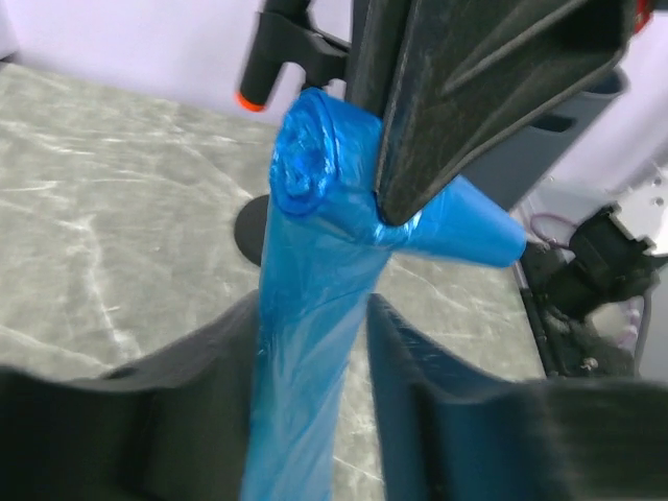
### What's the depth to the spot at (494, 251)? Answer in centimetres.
Approx. 15.5 centimetres

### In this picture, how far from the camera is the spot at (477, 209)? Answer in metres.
Approx. 0.138 metres

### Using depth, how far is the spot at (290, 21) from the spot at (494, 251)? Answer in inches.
Approx. 9.9 inches

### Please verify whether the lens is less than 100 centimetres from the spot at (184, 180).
Yes

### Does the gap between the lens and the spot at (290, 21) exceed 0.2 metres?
Yes

